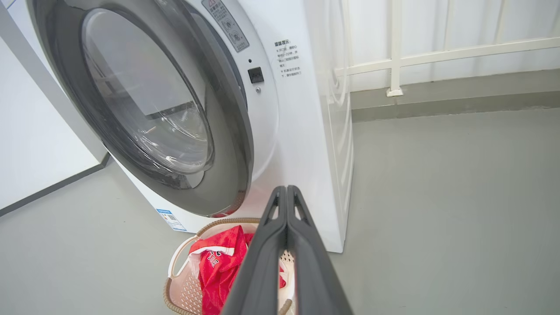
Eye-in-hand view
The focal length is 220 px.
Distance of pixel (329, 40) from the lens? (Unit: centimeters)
Approximately 41.0 cm
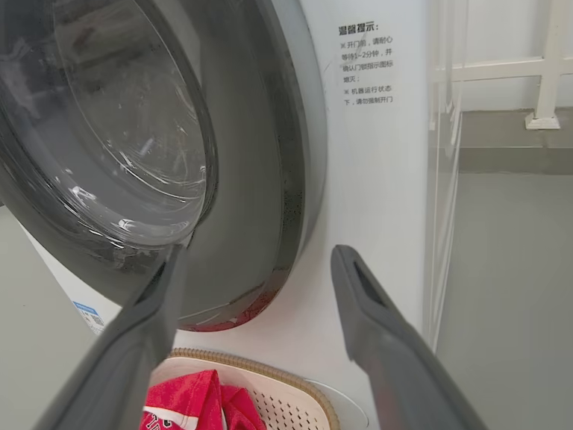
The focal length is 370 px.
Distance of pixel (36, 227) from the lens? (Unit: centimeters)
Approximately 48.1 cm
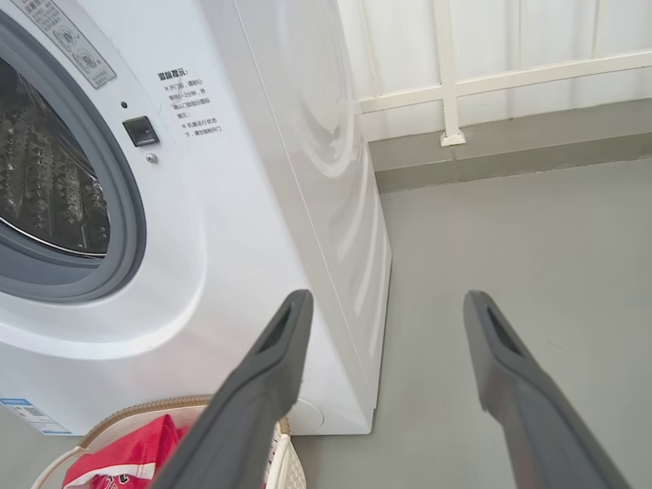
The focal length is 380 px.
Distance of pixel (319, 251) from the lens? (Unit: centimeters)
Approximately 43.5 cm
